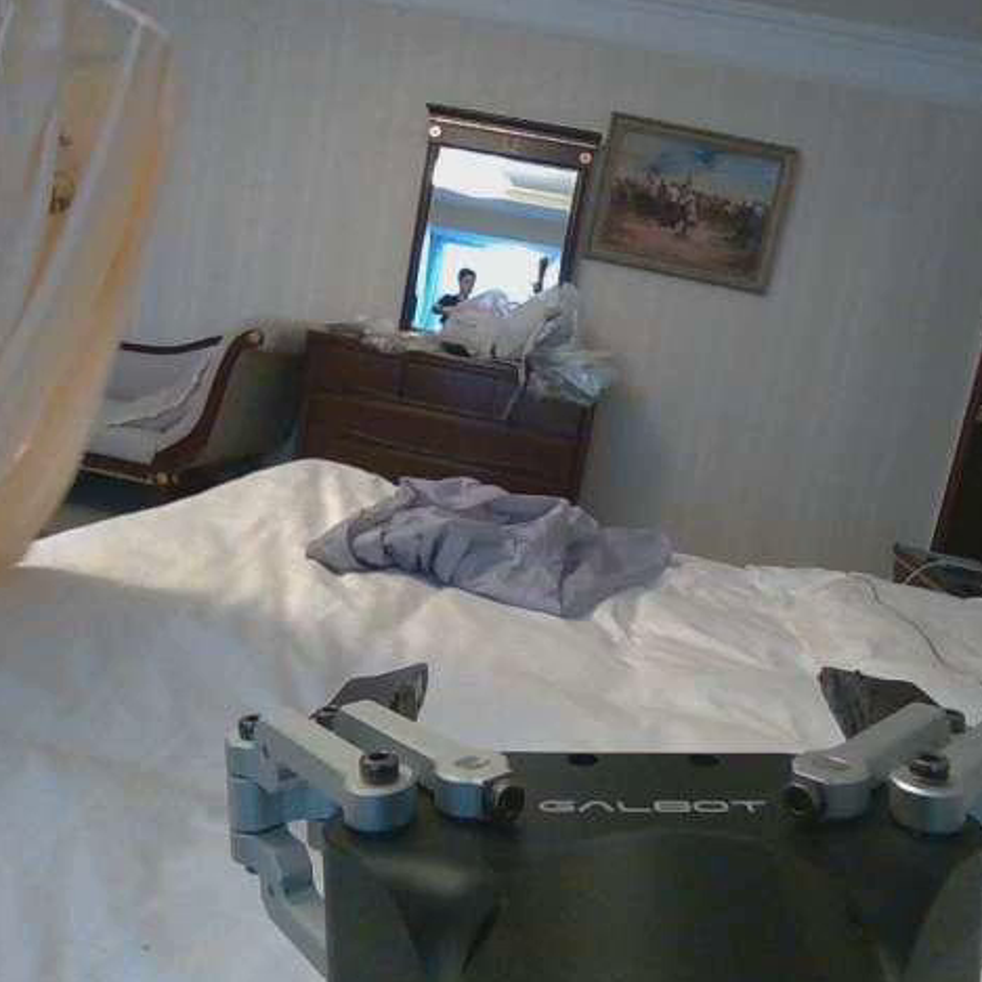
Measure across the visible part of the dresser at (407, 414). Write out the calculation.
Real size ≈ 112.8 cm
Edges: (304, 396), (585, 446)
Size in the image = sqrt((585 - 304)^2 + (446 - 396)^2) = 285 px
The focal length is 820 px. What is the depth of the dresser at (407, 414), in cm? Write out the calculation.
Depth = focal length * real size / size in the image = 820 * 112.8 / 285 = 324.5 cm
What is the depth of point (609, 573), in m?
1.366
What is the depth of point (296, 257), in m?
3.674
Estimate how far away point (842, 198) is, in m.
3.483
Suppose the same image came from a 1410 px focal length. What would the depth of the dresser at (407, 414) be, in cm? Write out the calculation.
Depth = focal length * real size / size in the image = 1410 * 112.8 / 285 = 558.1 cm
